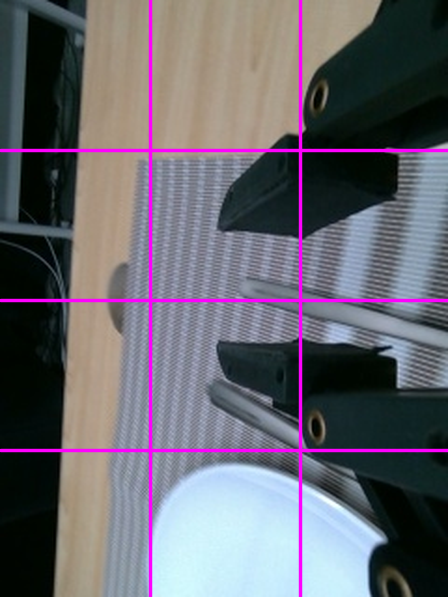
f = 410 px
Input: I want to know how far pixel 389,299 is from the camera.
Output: 14.6 centimetres.
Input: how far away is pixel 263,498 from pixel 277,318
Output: 8.1 centimetres.
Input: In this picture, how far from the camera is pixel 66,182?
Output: 171.4 centimetres.
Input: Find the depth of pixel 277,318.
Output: 18.3 centimetres.
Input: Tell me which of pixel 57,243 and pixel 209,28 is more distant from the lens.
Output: Pixel 57,243.
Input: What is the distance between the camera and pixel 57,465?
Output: 135.4 centimetres.
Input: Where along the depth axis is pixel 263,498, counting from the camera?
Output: 17.6 centimetres.
